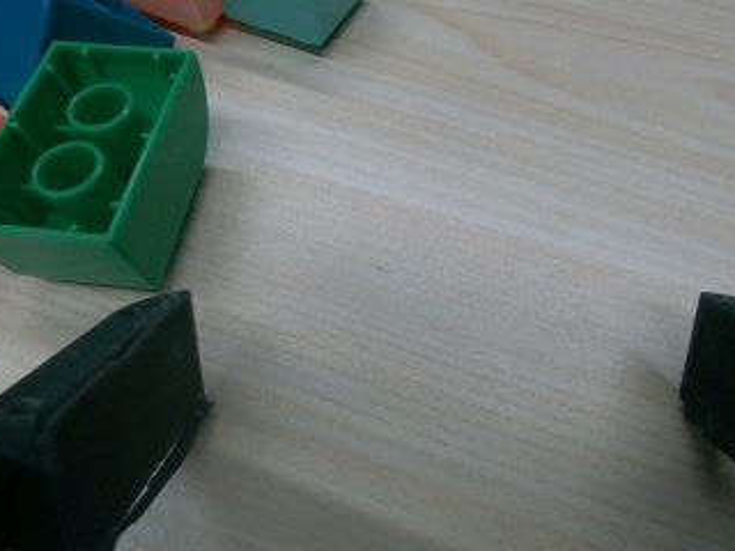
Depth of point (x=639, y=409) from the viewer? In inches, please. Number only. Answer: 3.7
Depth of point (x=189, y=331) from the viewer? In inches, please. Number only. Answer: 3.1
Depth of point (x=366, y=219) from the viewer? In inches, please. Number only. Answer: 4.6
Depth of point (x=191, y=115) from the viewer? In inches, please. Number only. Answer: 4.4
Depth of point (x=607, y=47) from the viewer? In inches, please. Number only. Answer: 5.5
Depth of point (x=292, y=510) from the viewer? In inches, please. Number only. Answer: 3.5
